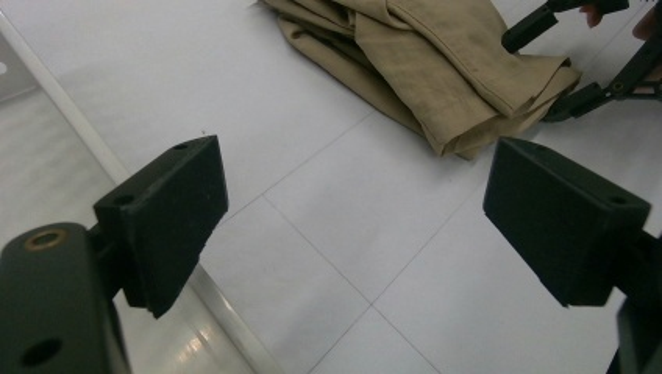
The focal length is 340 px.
Query: Can you tell if the garment at pixel (x=436, y=70) is more than 100 mm away from the camera?
[A] Yes
[B] No
Result: A
Query: how much further back is pixel (x=575, y=66) compared to pixel (x=625, y=197)
[A] 113 mm
[B] 226 mm
[C] 160 mm
Result: B
Query: Which lies at the greater depth: pixel (x=149, y=342) or pixel (x=489, y=159)?
[A] pixel (x=149, y=342)
[B] pixel (x=489, y=159)
Result: B
